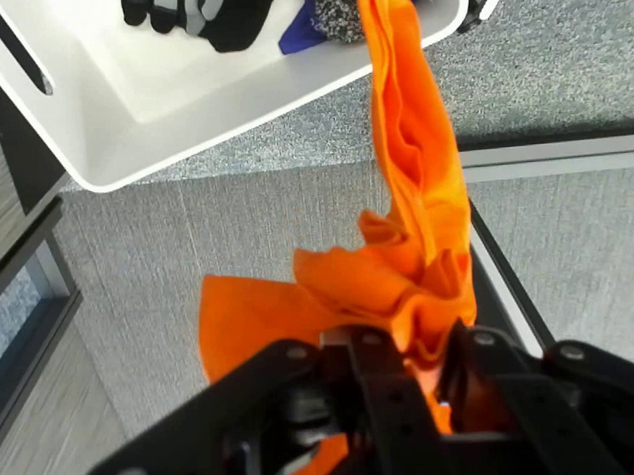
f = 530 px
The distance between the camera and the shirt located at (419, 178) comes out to sixteen centimetres.
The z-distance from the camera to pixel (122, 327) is one hundred sixty-seven centimetres.
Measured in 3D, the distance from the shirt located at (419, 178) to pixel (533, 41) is one hundred thirty centimetres.
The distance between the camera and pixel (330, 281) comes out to fifteen centimetres.
